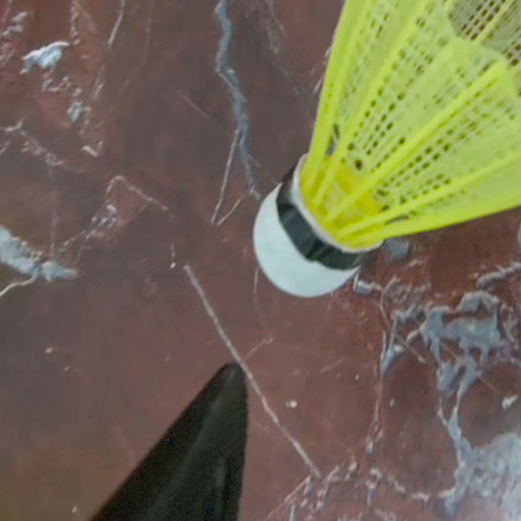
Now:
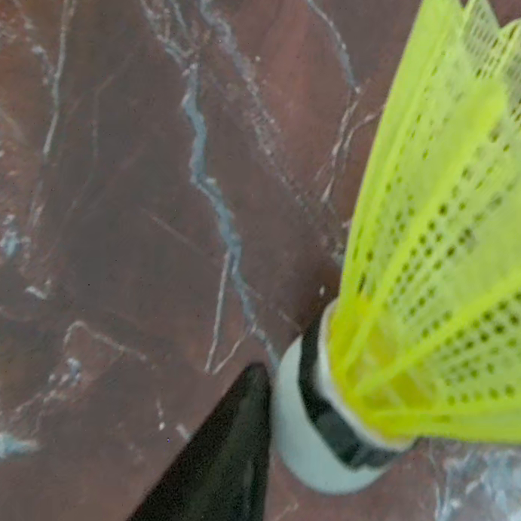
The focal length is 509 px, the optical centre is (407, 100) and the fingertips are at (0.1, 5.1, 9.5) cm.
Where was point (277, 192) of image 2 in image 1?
[280, 83]
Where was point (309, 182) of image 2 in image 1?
[305, 76]
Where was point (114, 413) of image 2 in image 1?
[137, 252]
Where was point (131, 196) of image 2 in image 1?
[170, 79]
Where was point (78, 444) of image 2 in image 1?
[107, 275]
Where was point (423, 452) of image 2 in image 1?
[375, 300]
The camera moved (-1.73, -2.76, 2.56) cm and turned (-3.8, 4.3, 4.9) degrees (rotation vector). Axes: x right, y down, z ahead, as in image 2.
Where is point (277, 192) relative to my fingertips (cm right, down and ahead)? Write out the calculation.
Same point in image 1: (280, 83)
Lens distortion: small
Without the rotation = (280, 83) rotated by (3.8, -4.3, -4.9) degrees = (236, 61)
Disparity in y = 61 - 192 = -131 px
Pixels from centre = 61 - 100 = -39 px
Depth = (focal length · move down - pixels from centre · move ahead) / disparity = (509 · (-2.76) - (-39) · 2.56) / (-131) = (-1404.84 - (-99.84)) / (-131) = -1305 / (-131) = 10.0 cm
Right of the camera = (x - centre x) · depth / focal length = (277 - 407) · 10.0 / 509 = -2.6 cm
Down from the camera = (y - centre y) · depth / focal length = (192 - 100) · 10.0 / 509 = 1.8 cm
From the fingertips = (right, down, depth) - fingertips = (-2.6, 1.8, 10.0) - (0.1, 5.1, 9.5) = (-2.7, -3.3, 0.5) cm
Between the fingers? no
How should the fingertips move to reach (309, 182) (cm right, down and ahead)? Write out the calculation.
Same point in image 1: (305, 76)
Lens distortion: small
Without the rotation = (305, 76) rotated by (3.8, -4.3, -4.9) degrees = (261, 52)
Disparity in y = 52 - 182 = -130 px
Pixels from centre = 52 - 100 = -48 px
Depth = (focal length · move down - pixels from centre · move ahead) / disparity = (509 · (-2.76) - (-48) · 2.56) / (-130) = (-1404.84 - (-122.88)) / (-130) = -1281.96 / (-130) = 9.9 cm
Right of the camera = (x - centre x) · depth / focal length = (309 - 407) · 9.9 / 509 = -1.9 cm
Down from the camera = (y - centre y) · depth / focal length = (182 - 100) · 9.9 / 509 = 1.6 cm
From the fingertips = (right, down, depth) - fingertips = (-1.9, 1.6, 9.9) - (0.1, 5.1, 9.5) = (-2.0, -3.5, 0.4) cm
Between the fingers? no
